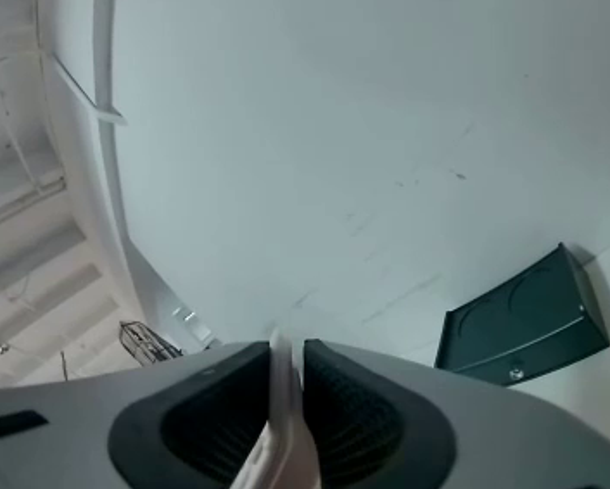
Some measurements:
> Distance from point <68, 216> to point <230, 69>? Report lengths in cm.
I get 347.3 cm.
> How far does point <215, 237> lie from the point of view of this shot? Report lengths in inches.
Depth: 40.3 in.
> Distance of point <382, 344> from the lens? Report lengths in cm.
Close to 70.6 cm.
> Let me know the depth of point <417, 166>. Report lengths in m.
Approximately 0.410 m.
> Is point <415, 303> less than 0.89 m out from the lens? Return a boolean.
true
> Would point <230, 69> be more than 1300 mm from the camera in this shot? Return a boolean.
false
